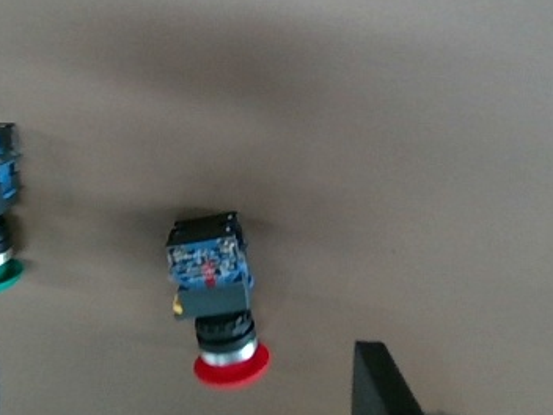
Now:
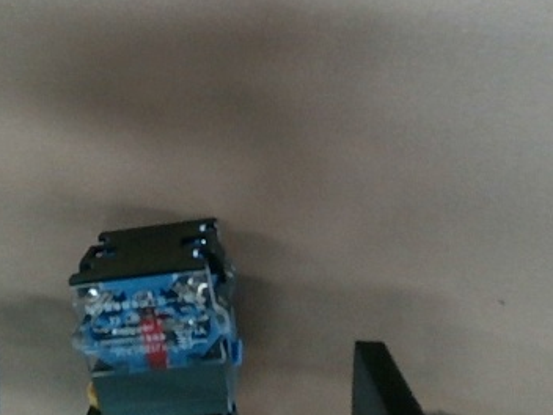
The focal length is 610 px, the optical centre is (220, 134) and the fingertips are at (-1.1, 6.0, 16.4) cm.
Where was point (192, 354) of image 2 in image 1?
[228, 279]
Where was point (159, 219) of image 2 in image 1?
[206, 213]
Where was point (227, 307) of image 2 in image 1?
[244, 256]
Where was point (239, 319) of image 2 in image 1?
[251, 262]
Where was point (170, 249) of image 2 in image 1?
[214, 228]
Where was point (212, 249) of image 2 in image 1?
[236, 227]
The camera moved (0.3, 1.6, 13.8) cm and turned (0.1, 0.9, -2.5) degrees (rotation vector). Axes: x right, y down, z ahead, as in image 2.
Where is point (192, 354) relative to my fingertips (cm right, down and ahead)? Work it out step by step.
In image 1: (228, 279)
Lens distortion: small
Corrected for the turn = (228, 279) rotated by (-0.1, -0.9, 2.5) degrees = (212, 280)
Shift in y = 280 - 354 = -74 px
Pixels from centre = 280 - 134 = 146 px
Depth = (focal length * move down - pixels from centre * move ahead) / shift = (610 * 1.6 - 146 * 13.8) / (-74) = (976 - 2014.8) / (-74) = -1038.8 / (-74) = 14.0 cm
Right of the camera = (x - centre x) * depth / focal length = (192 - 220) * 14.0 / 610 = -0.6 cm
Down from the camera = (y - centre y) * depth / focal length = (354 - 134) * 14.0 / 610 = 5.0 cm
From the fingertips = (right, down, depth) - fingertips = (-0.6, 5.0, 14.0) - (-1.1, 6.0, 16.4) = (0.5, -1.0, -2.4) cm
Would the fingertips close on that exact spot? maybe
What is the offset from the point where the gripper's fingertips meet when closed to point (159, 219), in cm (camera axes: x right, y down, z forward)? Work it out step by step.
In image 1: (206, 213)
Lens distortion: small
Corrected for the turn = (206, 213) rotated by (-0.1, -0.9, 2.5) degrees = (193, 213)
Shift in x = 193 - 159 = 34 px
Pixels from centre = 193 - 220 = -27 px
Depth = (focal length * move right - pixels from centre * move ahead) / shift = (610 * 0.3 - (-27) * 13.8) / 34 = (183 - (-372.6)) / 34 = 555.6 / 34 = 16.3 cm
Right of the camera = (x - centre x) * depth / focal length = (159 - 220) * 16.3 / 610 = -1.6 cm
Down from the camera = (y - centre y) * depth / focal length = (219 - 134) * 16.3 / 610 = 2.3 cm
From the fingertips = (right, down, depth) - fingertips = (-1.6, 2.3, 16.3) - (-1.1, 6.0, 16.4) = (-0.5, -3.7, -0.1) cm
Would the fingertips close on that exact spot? no
